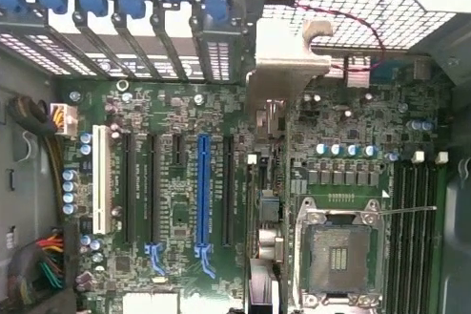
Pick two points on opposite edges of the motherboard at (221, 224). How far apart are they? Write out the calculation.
Actual size ≈ 30.6 cm
Edges: (79, 228), (442, 218)
Size in the image = √((442 − 79)² + (228 − 218)²) = 363 px
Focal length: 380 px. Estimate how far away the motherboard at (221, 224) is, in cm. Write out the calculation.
Distance from the camera = focal length × actual size ÷ size in the image = 380 × 30.6 ÷ 363 = 32.0 cm
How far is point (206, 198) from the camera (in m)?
0.308
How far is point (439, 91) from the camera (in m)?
0.314
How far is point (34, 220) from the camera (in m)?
0.278
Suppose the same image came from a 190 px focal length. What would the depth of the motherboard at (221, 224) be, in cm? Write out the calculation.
Distance from the camera = focal length × actual size ÷ size in the image = 190 × 30.6 ÷ 363 = 16.0 cm
